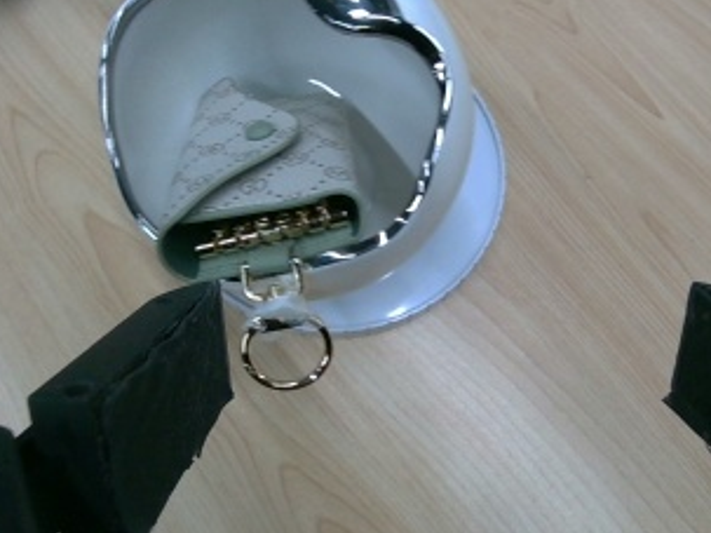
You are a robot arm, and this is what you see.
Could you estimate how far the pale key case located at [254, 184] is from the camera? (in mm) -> 165
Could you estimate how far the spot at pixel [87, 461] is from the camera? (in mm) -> 62
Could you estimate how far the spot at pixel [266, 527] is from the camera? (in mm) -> 220
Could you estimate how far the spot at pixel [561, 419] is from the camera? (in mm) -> 230
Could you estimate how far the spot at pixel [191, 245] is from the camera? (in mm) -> 167
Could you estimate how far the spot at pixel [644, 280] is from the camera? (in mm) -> 249
